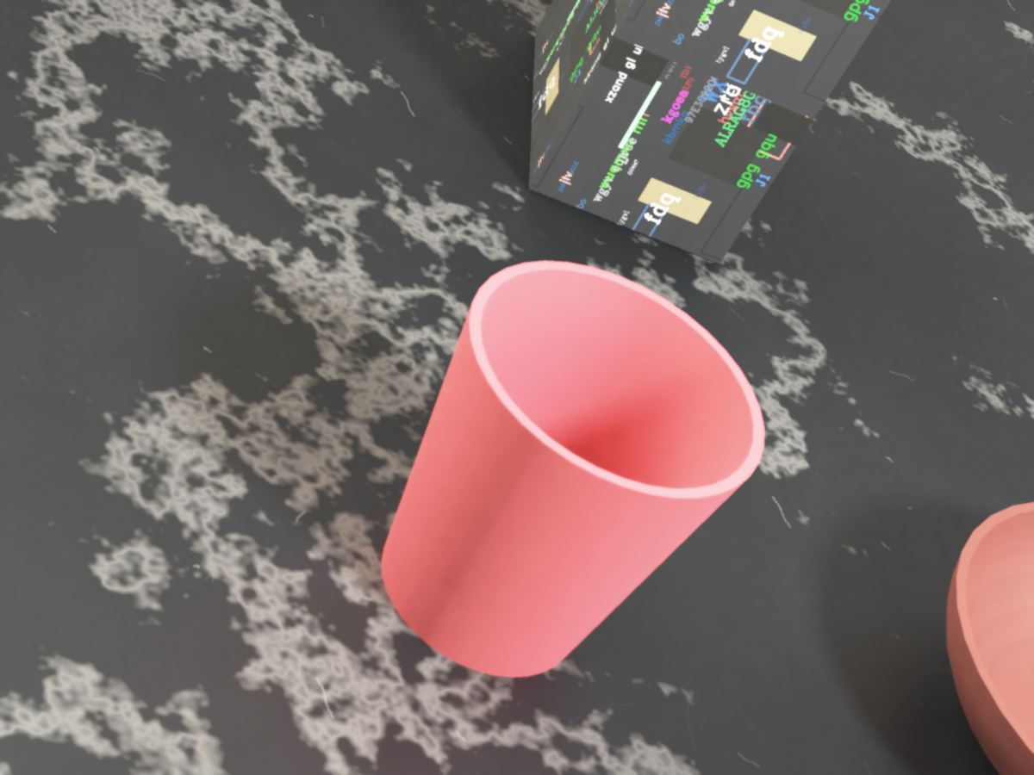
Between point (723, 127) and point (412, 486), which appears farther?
point (723, 127)

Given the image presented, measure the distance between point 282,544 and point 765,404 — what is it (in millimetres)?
196

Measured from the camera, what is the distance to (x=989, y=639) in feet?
2.268

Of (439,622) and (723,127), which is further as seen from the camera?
(723,127)

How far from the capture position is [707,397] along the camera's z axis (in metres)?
0.605

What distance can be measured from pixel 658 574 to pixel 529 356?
8.5cm

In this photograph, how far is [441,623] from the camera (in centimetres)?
59.7

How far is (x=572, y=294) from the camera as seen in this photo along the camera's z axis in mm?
605

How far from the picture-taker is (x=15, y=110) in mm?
686

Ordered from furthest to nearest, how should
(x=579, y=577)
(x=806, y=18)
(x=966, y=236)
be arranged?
(x=966, y=236), (x=806, y=18), (x=579, y=577)

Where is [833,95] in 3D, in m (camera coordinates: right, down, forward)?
(0.119, -0.110, 0.908)

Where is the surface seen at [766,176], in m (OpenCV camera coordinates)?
(0.079, -0.067, 0.765)

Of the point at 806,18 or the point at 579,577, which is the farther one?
the point at 806,18

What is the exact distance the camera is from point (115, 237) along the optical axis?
0.665m

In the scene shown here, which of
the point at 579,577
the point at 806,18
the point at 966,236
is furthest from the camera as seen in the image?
the point at 966,236

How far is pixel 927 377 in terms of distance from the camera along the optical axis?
0.795 meters

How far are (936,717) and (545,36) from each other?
284mm

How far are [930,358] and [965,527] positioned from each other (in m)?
0.081

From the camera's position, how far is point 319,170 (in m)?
0.729

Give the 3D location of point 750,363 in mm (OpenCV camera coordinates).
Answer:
(73, -7, 756)

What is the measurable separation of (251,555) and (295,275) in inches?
4.54

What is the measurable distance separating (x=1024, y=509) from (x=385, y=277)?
19.7 centimetres

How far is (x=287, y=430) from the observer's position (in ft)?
2.095
